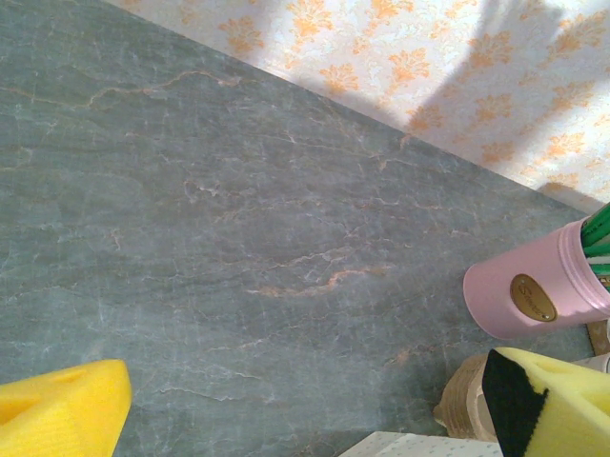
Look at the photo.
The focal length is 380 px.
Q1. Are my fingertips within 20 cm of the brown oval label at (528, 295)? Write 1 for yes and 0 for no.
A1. 0

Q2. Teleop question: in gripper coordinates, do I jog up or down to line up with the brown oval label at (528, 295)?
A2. down

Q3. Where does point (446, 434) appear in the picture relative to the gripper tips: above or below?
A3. below

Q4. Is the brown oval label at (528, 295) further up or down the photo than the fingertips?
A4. up

